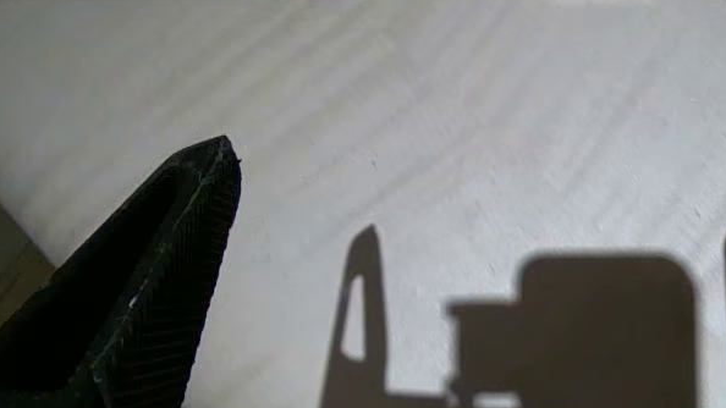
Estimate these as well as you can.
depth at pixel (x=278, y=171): 24.2 cm
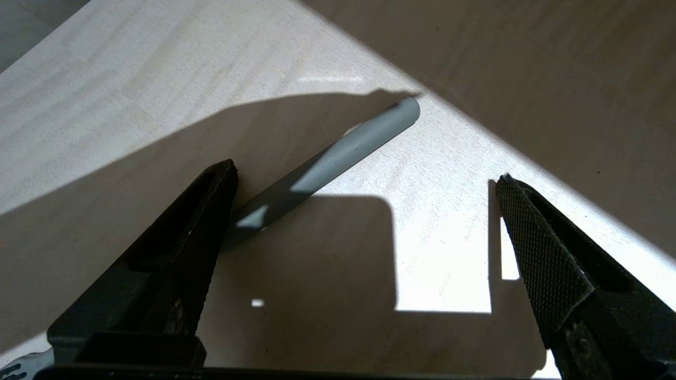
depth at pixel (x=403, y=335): 12.5 cm
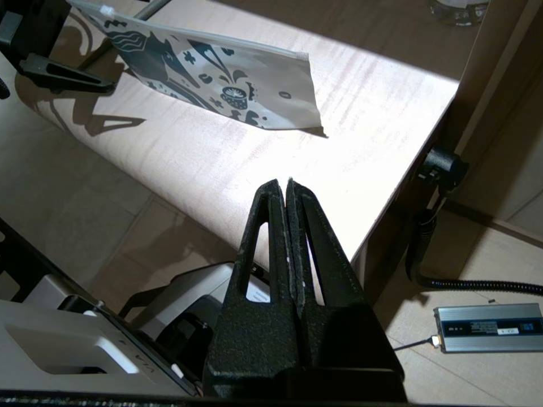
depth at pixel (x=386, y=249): 104.8 cm
